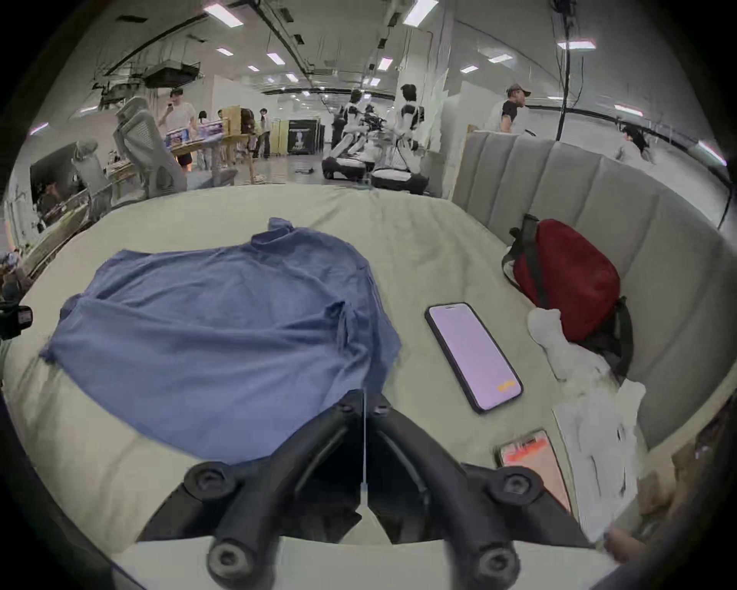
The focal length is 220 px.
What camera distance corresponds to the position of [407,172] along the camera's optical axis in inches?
96.38

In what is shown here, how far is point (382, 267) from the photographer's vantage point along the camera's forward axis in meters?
0.371

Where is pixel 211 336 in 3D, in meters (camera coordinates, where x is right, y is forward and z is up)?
(-0.181, 0.207, -0.047)

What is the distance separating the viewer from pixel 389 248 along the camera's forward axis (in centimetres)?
43.1

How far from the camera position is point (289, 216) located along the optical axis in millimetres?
505

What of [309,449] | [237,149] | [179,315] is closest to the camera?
[309,449]

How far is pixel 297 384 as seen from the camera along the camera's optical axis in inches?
7.44

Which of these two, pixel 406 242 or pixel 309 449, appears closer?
pixel 309 449

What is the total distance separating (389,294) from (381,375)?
0.134 meters

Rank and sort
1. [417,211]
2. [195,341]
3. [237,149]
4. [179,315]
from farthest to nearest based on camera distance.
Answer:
[237,149]
[417,211]
[179,315]
[195,341]

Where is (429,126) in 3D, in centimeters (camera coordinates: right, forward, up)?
(88.1, 248.3, 245.0)

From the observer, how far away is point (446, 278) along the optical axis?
37.2 centimetres

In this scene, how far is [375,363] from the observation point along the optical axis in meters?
0.225

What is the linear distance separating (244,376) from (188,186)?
121.8 cm

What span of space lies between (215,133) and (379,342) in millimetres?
2220

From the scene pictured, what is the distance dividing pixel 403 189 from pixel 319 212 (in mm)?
2265

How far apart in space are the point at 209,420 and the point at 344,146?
147.00 inches

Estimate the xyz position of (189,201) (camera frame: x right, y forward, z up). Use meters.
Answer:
(-0.699, 0.612, 0.368)

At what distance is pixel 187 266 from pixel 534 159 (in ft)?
2.769

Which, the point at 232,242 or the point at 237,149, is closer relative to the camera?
the point at 232,242

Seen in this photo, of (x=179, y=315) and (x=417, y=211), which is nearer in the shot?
(x=179, y=315)

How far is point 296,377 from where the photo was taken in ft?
0.648

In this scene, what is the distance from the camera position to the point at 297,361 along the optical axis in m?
0.213
